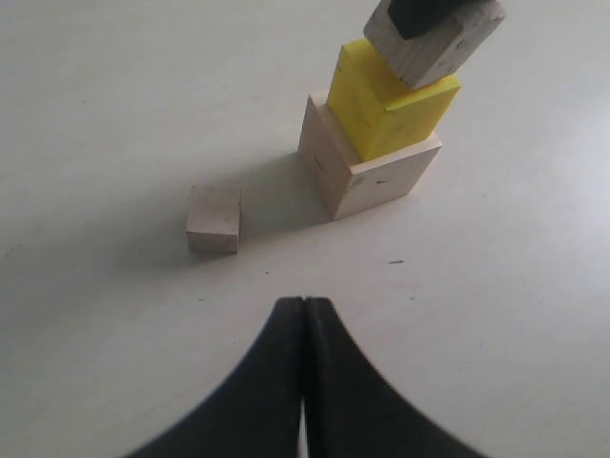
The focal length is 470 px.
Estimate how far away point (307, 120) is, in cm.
38.9
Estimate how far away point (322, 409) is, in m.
0.072
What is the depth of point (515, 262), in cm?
41.3
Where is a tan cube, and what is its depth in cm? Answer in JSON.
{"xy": [353, 185], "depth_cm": 35.7}
